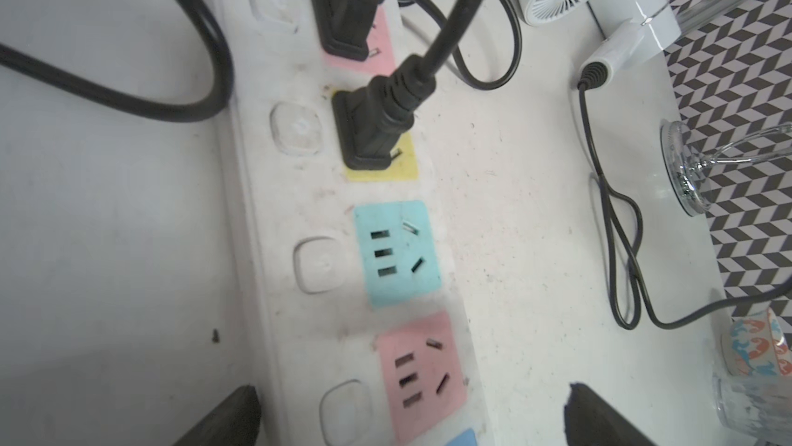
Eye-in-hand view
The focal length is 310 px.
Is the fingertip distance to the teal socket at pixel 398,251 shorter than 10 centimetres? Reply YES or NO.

YES.

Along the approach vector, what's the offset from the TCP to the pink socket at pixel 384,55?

3.8 inches from the fingertips.

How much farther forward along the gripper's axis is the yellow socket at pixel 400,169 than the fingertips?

Close to 2.6 inches.

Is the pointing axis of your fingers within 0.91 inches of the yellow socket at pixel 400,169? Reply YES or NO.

NO.

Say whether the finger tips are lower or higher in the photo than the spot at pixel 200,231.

In the photo, the finger tips appear lower than the spot at pixel 200,231.

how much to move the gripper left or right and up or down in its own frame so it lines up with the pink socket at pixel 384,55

Move 0.2 inches left and 3.3 inches up.

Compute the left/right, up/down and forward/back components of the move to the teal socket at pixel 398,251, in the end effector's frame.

Move the gripper 0.1 inches right, 0.8 inches up and 1.7 inches forward.

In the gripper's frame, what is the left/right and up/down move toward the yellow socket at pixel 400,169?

Move 0.1 inches right and 1.7 inches up.

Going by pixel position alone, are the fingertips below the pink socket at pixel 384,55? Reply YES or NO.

YES.

